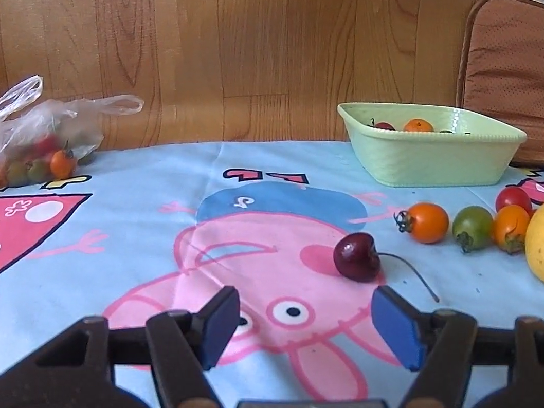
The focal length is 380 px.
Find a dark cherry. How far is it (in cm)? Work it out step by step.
Location: (356, 257)
Edge pixels: (350, 233), (362, 282)
Size in pixels = sqrt((362 - 350)^2 + (282 - 233)^2) = 50 px
True size ≈ 2.9 cm
Depth = focal length * true size / size in pixels = 380 * 2.9 / 50 = 22.0 cm
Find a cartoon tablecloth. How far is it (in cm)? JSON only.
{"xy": [45, 263], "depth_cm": 21.8}
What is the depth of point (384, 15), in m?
0.468
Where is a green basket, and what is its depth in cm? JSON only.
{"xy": [431, 161], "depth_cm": 32.5}
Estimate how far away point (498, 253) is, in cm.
24.0
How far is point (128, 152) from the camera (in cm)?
43.5
